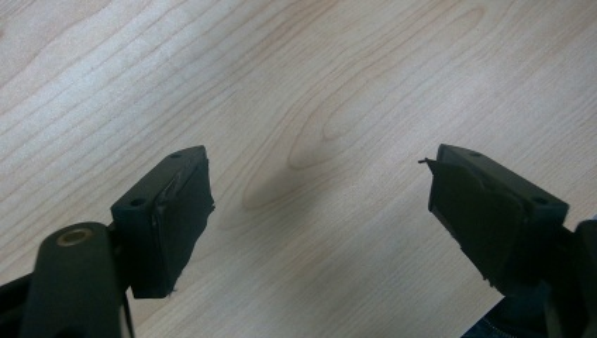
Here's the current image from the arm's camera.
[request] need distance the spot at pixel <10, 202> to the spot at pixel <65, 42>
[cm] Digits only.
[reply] 7.7
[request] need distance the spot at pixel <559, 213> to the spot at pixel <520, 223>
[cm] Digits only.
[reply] 0.8
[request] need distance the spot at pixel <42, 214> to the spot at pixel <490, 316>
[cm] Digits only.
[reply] 23.9
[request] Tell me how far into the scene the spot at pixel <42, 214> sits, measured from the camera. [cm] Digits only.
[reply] 14.0
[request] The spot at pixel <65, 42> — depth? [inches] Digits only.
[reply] 5.4
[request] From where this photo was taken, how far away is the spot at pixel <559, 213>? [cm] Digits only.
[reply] 6.7
